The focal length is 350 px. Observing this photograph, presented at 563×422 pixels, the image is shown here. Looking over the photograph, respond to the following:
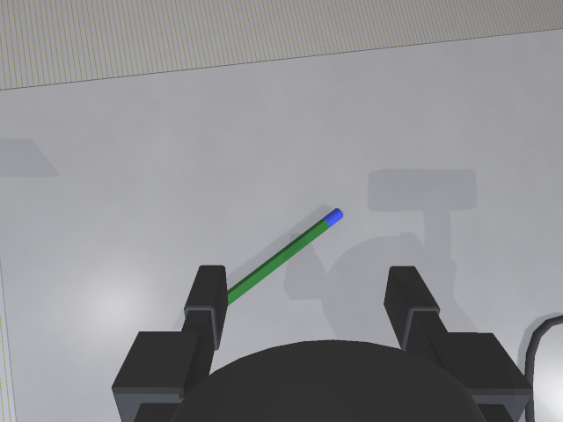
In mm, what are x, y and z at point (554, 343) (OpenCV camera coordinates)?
(222, 107, 284)

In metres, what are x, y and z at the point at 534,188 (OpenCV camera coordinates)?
(0.219, -0.019, 0.302)

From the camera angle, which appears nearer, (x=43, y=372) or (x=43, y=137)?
(x=43, y=372)

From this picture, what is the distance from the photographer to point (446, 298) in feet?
0.908

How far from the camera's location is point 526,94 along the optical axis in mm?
316

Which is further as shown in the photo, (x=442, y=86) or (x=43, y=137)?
(x=442, y=86)

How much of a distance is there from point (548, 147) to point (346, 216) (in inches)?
7.84

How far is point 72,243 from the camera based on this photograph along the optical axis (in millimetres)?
245

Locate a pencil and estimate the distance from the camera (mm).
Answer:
[283,255], 256 mm

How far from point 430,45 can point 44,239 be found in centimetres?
34.7

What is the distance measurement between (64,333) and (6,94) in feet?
0.580

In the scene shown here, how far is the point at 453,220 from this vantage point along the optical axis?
0.943 feet

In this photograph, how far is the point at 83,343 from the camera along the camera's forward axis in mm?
237

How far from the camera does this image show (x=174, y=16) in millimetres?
1190

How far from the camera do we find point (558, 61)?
1.069 feet

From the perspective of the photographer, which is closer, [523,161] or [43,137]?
[43,137]

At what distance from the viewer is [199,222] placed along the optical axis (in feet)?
0.850

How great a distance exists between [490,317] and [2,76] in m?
1.401
